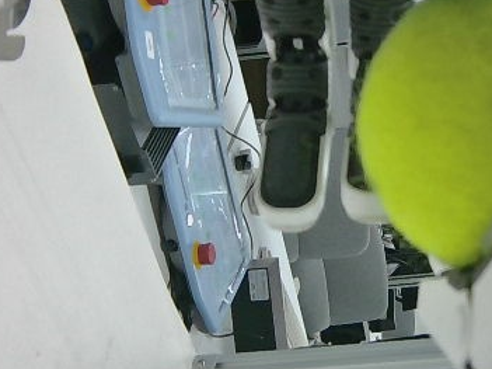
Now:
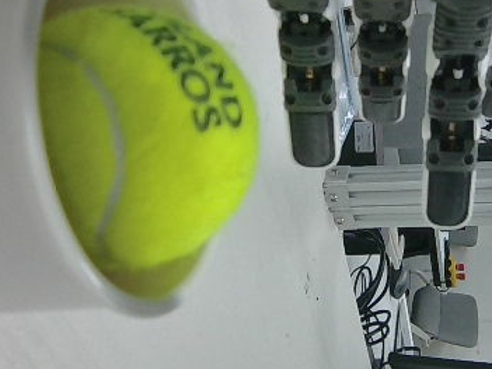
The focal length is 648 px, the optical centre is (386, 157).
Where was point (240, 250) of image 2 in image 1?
out of view
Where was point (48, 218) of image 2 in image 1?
out of view
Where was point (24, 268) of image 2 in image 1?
out of view
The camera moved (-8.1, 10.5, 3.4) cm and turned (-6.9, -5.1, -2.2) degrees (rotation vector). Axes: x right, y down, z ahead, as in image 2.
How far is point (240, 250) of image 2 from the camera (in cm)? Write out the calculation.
Match in image 1: out of view, so can't triangulate
Depth ≈ 43.9 cm
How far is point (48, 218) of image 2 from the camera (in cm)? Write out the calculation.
Match in image 1: out of view, so can't triangulate
Depth ≈ 12.0 cm
